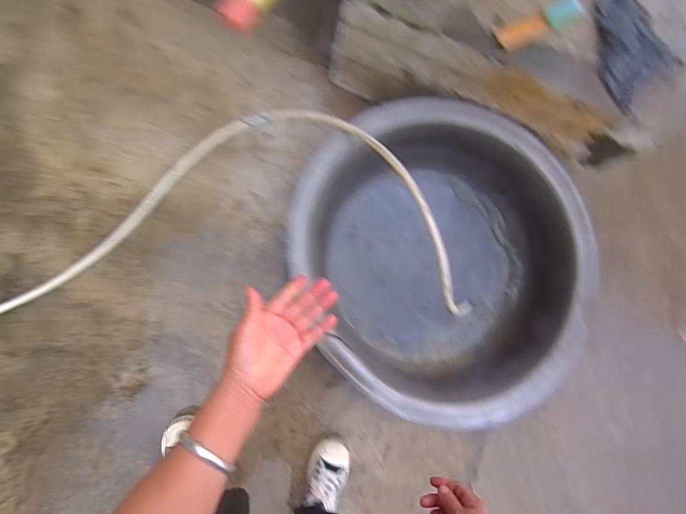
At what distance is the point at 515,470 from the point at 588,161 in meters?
0.897

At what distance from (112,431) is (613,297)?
1556 millimetres

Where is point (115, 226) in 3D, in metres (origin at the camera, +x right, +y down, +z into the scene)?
(-0.606, -0.080, 1.034)

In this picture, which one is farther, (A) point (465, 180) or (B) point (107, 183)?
(A) point (465, 180)

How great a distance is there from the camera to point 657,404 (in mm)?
1207

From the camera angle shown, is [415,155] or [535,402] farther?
[415,155]

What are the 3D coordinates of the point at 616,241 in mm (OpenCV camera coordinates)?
(913, -51, 1321)

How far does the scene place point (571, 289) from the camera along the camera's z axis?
103.4 centimetres

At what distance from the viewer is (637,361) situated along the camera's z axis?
128.6cm

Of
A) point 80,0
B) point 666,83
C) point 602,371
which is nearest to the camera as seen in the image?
point 666,83

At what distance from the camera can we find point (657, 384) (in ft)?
4.164

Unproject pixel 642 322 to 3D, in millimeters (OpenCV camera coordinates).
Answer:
(984, 218, 1297)

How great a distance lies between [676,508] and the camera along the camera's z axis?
1221 millimetres

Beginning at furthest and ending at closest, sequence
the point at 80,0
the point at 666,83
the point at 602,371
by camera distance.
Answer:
the point at 602,371 → the point at 80,0 → the point at 666,83

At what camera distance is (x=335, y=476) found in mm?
1009

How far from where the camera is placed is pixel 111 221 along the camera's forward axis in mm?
1034

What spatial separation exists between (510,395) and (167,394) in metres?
0.863

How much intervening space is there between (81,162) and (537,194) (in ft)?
4.014

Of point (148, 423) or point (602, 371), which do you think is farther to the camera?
point (602, 371)

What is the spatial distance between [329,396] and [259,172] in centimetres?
65.3

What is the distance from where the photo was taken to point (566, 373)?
3.420 feet

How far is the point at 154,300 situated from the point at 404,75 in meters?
0.885

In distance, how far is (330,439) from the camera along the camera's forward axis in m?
1.042
